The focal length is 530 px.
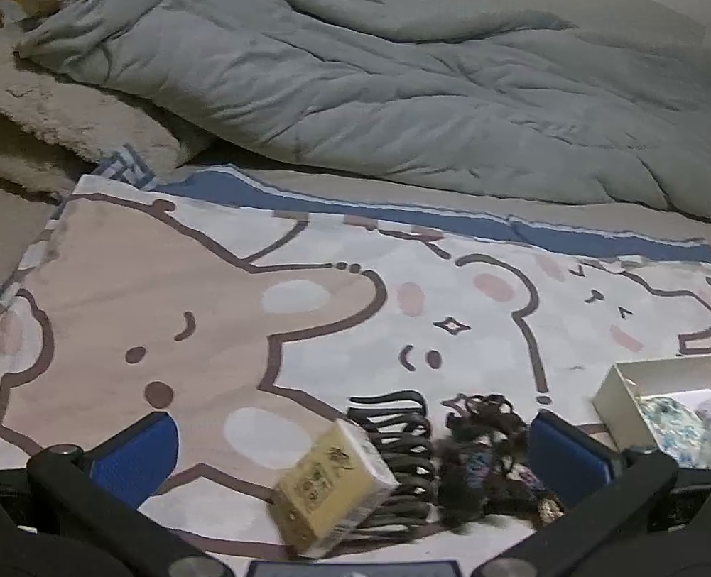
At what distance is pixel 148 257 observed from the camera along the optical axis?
50.6cm

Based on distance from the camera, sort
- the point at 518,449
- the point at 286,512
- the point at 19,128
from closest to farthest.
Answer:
the point at 286,512, the point at 518,449, the point at 19,128

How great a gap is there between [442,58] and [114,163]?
0.67 meters

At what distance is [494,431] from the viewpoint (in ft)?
1.18

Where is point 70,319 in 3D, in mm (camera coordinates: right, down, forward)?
(-251, 27, 420)

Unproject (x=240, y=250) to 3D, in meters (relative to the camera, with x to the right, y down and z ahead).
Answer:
(-0.122, -0.041, 0.553)

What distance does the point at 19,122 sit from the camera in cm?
54.2

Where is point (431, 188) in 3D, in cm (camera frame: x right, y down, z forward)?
(11.7, -15.4, 80.4)

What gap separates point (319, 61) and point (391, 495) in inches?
26.60

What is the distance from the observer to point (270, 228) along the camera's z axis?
1.917ft

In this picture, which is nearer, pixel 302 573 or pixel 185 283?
pixel 302 573

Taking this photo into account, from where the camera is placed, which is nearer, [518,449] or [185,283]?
[518,449]

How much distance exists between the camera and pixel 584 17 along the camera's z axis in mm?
1170

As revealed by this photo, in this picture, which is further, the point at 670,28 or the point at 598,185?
the point at 670,28

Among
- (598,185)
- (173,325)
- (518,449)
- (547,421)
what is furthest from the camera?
(598,185)

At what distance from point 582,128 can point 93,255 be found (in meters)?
0.80

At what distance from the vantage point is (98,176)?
1.898 ft

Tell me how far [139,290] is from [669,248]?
0.77 meters

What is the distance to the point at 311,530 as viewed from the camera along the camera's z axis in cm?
29.9

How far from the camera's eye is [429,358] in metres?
0.47

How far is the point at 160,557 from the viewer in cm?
6.3

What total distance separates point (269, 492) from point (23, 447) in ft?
0.60

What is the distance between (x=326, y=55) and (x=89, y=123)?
0.40 m
